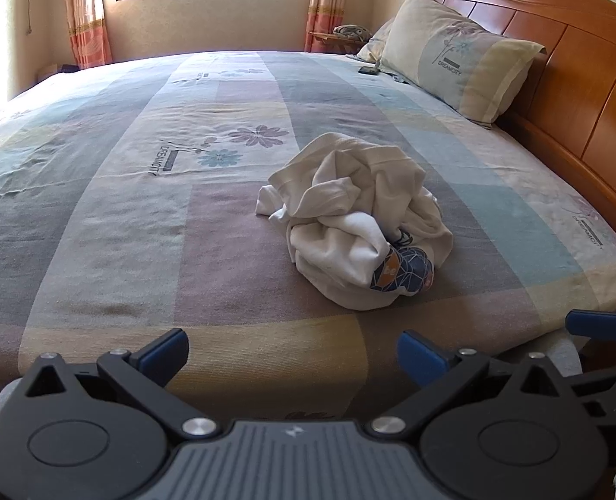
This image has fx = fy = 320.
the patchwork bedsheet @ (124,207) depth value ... 0.378 m
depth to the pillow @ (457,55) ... 0.815 m
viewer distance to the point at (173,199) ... 0.401 m
